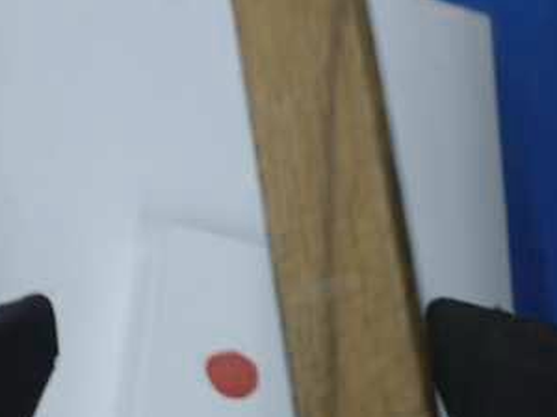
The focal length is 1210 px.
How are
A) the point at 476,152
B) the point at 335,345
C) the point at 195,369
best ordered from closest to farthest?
the point at 335,345, the point at 195,369, the point at 476,152

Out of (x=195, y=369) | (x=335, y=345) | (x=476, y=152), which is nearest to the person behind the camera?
(x=335, y=345)

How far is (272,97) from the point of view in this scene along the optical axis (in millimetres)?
148

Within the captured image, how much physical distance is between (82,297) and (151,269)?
2.6 cm

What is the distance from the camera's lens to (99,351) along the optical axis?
38.0 centimetres

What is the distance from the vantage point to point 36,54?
0.430 m

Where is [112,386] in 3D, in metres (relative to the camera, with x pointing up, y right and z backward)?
(-0.056, -0.052, -0.375)

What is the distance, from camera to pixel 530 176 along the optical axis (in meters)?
0.489

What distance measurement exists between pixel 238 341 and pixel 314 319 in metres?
0.252

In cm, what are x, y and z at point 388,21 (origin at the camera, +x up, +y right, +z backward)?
(7.6, 4.5, -49.6)

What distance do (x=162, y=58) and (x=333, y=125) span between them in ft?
1.032

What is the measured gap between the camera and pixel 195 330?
39.0cm

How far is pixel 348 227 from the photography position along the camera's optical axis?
0.140 metres

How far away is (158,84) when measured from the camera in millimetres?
443

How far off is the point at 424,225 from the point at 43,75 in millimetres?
149

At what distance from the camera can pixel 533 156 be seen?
0.496 meters

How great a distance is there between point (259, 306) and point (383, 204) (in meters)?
0.265

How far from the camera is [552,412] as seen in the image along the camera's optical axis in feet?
0.373

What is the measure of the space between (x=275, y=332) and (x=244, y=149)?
0.077m

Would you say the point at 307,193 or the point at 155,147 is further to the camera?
the point at 155,147

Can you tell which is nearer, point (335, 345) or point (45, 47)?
point (335, 345)

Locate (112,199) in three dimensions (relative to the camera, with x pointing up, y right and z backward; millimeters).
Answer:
(3, -57, -411)

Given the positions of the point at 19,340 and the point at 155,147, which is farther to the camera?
the point at 155,147
